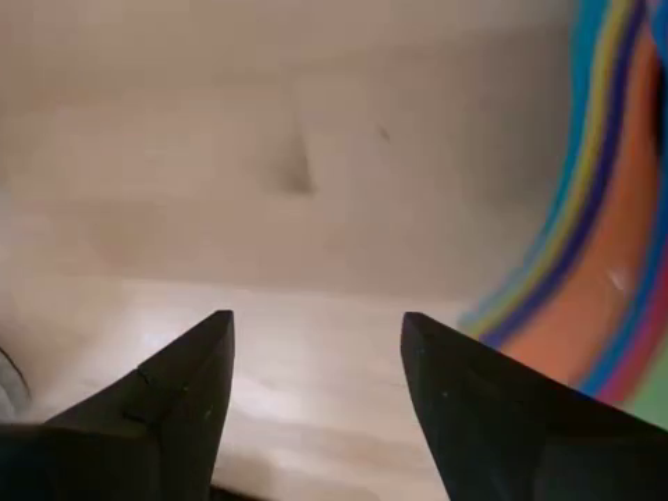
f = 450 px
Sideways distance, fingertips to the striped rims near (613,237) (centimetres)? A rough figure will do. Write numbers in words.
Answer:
nine centimetres right
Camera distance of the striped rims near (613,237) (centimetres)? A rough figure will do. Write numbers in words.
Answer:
fourteen centimetres
